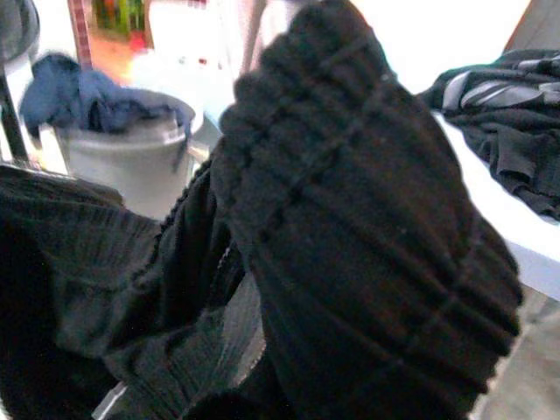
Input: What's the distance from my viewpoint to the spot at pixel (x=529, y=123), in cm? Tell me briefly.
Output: Close to 47.3 centimeters.
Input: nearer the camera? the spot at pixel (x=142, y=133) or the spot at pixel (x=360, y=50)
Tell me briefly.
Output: Should be the spot at pixel (x=360, y=50).
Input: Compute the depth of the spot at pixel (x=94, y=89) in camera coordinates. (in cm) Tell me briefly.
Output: Roughly 61.3 centimeters.
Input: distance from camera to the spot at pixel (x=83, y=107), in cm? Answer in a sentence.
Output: The camera is 60.2 centimeters from the spot at pixel (x=83, y=107).
